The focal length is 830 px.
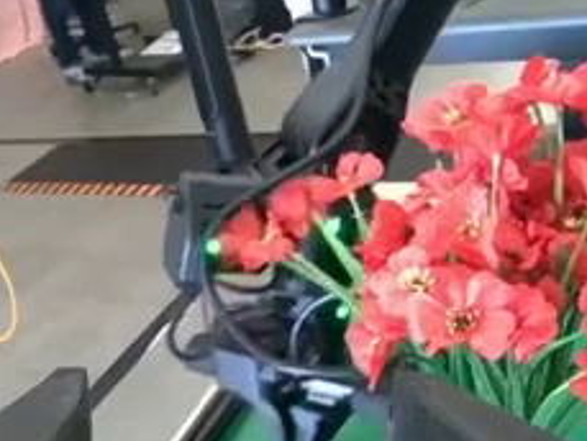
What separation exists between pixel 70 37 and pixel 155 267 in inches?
101.78

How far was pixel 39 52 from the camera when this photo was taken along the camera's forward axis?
5925 mm

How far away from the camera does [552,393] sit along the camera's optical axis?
1.172 ft

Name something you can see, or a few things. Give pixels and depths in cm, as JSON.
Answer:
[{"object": "red flowers", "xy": [544, 278], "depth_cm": 31.7}]

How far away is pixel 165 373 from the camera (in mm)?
2243

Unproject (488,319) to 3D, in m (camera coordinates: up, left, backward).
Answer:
(-0.034, -0.064, -0.291)

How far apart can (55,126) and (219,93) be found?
80.08 inches

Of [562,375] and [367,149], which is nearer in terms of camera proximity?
[562,375]

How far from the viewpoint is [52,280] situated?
288.2 cm

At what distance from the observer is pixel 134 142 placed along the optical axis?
3.933 m

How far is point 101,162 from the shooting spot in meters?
3.791

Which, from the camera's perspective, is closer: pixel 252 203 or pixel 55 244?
pixel 252 203

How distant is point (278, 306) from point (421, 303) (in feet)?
0.873

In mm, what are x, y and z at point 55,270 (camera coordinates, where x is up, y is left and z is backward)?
(-183, 879, -2958)

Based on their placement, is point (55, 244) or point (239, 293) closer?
point (239, 293)

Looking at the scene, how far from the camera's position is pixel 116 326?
8.303 feet

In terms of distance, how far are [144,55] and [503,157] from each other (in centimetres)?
465.5

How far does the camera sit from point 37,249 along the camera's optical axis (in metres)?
3.144
